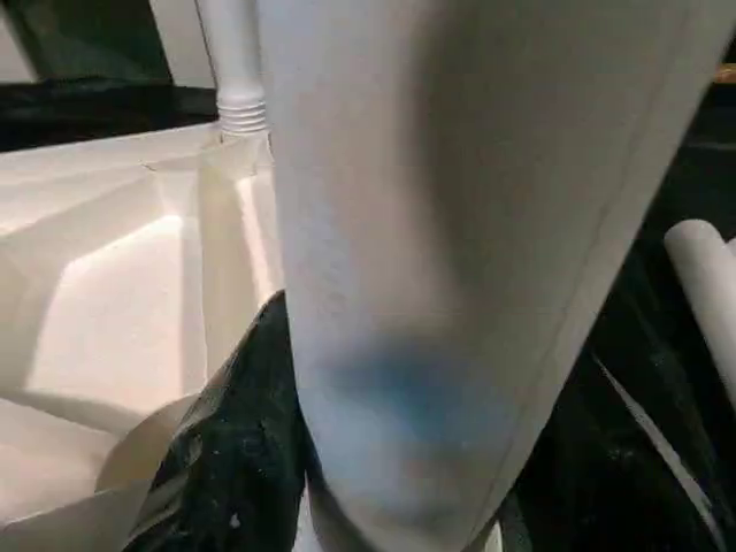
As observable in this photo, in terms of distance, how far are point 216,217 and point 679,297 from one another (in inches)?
11.75

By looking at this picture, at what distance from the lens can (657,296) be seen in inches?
10.17

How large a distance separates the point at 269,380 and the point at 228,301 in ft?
0.67

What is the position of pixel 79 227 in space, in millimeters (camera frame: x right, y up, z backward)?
(-197, 38, -308)

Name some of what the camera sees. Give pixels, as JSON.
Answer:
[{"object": "leg", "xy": [459, 231]}]

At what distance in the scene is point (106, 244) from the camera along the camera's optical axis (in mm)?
306

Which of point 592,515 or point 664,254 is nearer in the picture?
point 592,515

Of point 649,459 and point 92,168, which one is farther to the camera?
point 92,168

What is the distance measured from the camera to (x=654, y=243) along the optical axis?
297 millimetres

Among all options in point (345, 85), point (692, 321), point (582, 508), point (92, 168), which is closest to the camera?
point (345, 85)

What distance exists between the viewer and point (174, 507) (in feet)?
0.17

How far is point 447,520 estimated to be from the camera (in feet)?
0.24

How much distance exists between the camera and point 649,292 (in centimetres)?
26.0

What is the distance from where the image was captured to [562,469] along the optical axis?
0.06 meters

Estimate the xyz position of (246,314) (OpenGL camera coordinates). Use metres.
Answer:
(-0.068, -0.018, -0.252)

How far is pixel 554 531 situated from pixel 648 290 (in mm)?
239

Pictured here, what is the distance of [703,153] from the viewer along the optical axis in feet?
1.28

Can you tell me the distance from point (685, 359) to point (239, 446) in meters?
0.24
